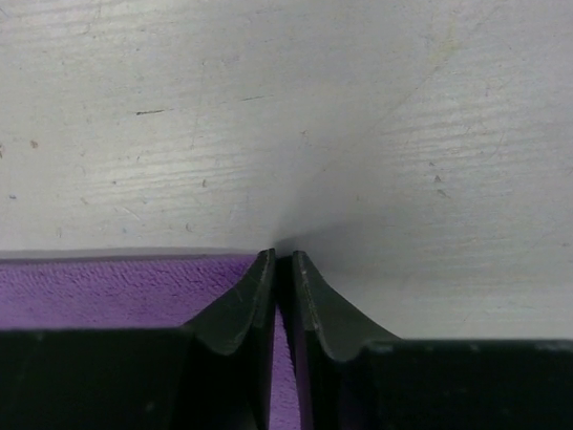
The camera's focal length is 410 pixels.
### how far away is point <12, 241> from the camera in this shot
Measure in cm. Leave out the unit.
16.9

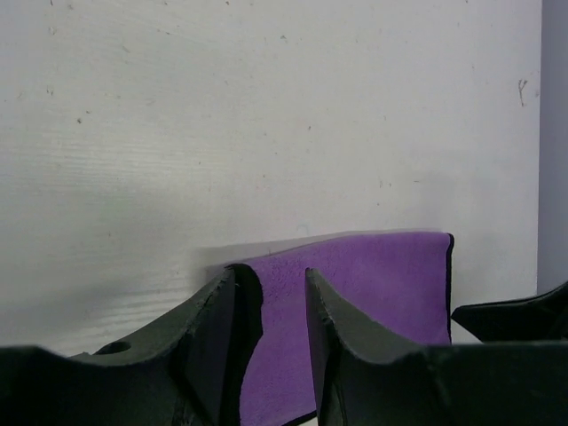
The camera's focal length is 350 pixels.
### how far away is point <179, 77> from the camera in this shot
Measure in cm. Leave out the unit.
21.3

